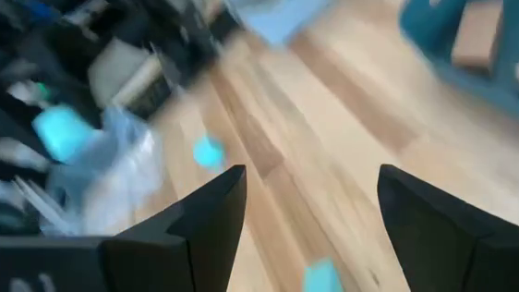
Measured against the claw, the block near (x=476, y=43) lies right.
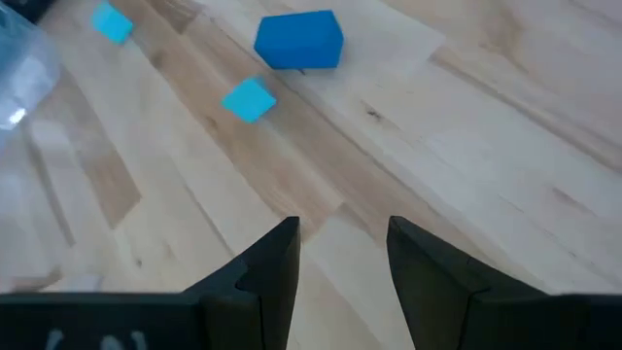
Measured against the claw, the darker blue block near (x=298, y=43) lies left.
